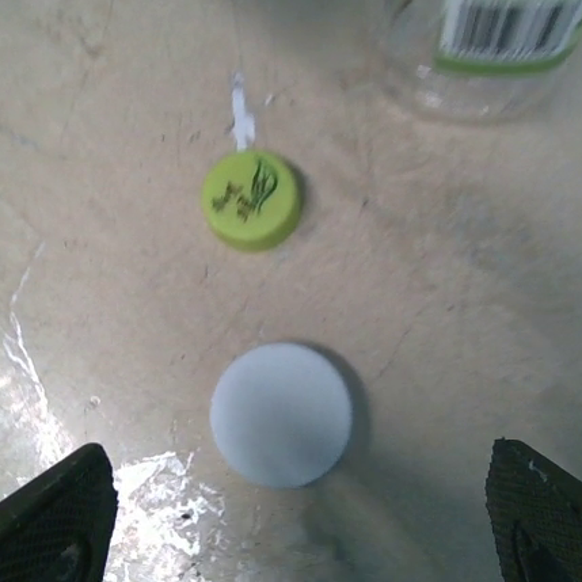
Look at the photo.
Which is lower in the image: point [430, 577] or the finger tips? Point [430, 577]
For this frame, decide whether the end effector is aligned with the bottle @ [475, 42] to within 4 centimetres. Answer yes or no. No
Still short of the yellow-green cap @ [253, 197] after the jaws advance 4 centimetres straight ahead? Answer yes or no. Yes
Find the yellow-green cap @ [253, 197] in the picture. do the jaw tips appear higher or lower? Lower
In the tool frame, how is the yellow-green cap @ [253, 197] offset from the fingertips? Left by 1.5 centimetres, up by 2.4 centimetres, forward by 8.4 centimetres
